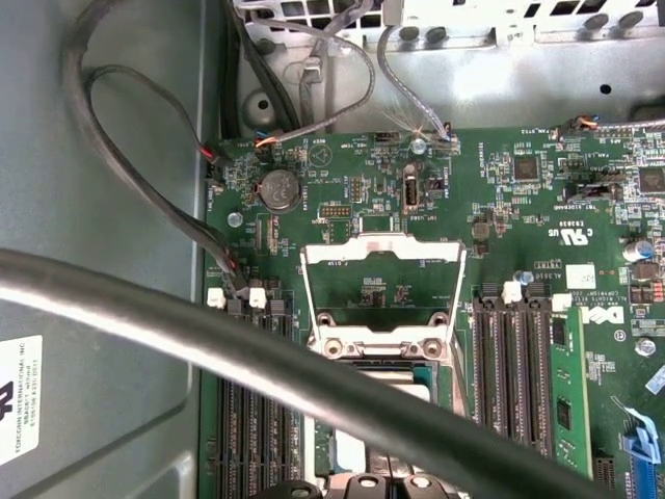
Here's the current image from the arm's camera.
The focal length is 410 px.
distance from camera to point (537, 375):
187 mm
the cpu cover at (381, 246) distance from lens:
152 mm
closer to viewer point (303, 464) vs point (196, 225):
point (196, 225)
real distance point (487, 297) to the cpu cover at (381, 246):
63 mm
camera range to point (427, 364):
191 mm
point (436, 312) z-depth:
196 mm
